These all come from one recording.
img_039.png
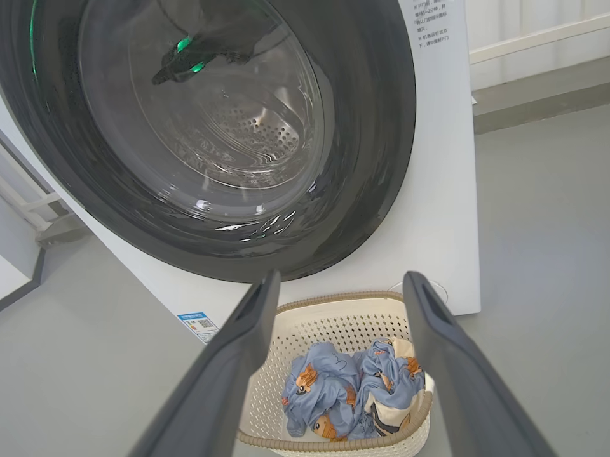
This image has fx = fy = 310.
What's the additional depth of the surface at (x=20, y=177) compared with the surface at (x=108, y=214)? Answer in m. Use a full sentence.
The front-to-back separation from the surface at (x=108, y=214) back to the surface at (x=20, y=177) is 0.948 m.
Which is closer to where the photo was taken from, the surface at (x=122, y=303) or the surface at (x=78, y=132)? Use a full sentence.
Between the surface at (x=122, y=303) and the surface at (x=78, y=132), the one closer to the camera is the surface at (x=78, y=132).
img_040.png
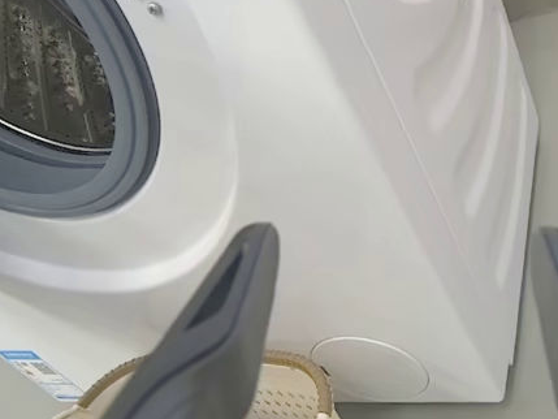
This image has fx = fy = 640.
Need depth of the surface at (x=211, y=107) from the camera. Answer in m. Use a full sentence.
In camera coordinates, the surface at (x=211, y=107) has a depth of 0.426 m.
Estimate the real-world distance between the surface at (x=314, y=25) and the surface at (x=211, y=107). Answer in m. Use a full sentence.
In the real scene, the surface at (x=314, y=25) and the surface at (x=211, y=107) are separated by 0.108 m, point to point.
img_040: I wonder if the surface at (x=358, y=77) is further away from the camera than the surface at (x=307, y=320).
No
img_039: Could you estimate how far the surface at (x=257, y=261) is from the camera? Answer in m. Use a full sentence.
The camera sees the surface at (x=257, y=261) at a depth of 0.454 m.
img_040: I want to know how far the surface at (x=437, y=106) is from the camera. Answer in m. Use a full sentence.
In camera coordinates, the surface at (x=437, y=106) has a depth of 0.477 m.
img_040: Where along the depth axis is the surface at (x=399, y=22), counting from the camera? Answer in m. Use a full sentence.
The distance between the lens and the surface at (x=399, y=22) is 0.435 m.
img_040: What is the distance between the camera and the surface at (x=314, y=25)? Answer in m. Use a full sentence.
The range from the camera to the surface at (x=314, y=25) is 0.344 m.
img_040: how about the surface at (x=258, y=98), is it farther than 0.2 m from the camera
Yes
